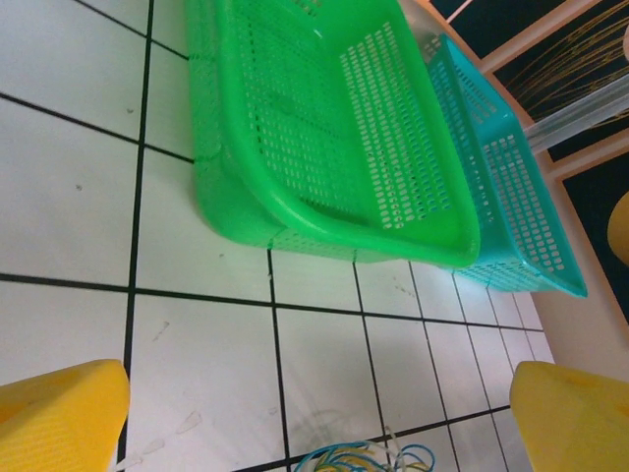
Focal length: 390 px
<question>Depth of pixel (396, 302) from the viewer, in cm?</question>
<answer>I'd estimate 38.9 centimetres.</answer>
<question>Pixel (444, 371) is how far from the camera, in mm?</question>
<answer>I'd say 403 millimetres.</answer>
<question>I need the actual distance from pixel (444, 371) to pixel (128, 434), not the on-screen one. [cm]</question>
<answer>My estimate is 31.6 centimetres.</answer>
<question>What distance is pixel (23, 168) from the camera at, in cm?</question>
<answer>19.9 centimetres.</answer>
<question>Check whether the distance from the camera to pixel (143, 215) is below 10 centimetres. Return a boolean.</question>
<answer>false</answer>
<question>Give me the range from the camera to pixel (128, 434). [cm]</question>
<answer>Pixel (128, 434) sits about 18.7 centimetres away.</answer>
